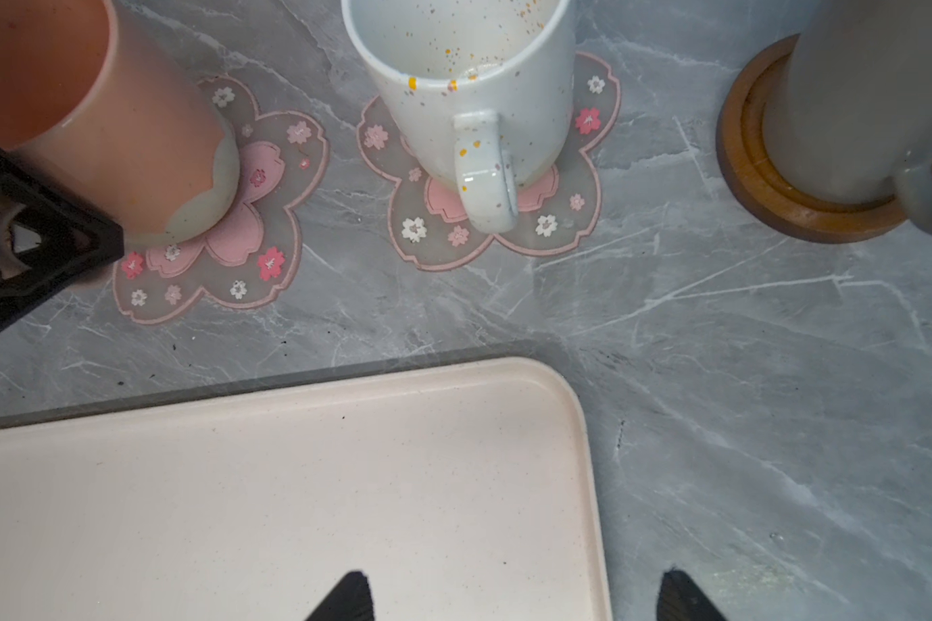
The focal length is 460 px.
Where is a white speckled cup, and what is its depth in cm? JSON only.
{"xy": [459, 13], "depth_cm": 22.9}
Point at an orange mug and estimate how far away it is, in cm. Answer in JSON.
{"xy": [26, 53], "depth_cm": 21.9}
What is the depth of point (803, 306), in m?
0.224
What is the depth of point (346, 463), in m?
0.234
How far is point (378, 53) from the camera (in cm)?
19.4
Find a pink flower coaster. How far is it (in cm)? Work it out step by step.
Pixel: (238, 264)
Endpoints: (186, 309), (278, 111)
Size in the image = √((278 - 186)² + (309 - 111)²) = 218 px
Real size ≈ 12.6 cm
Distance from the camera = focal length × real size / size in the image = 460 × 12.6 / 218 = 26.6 cm
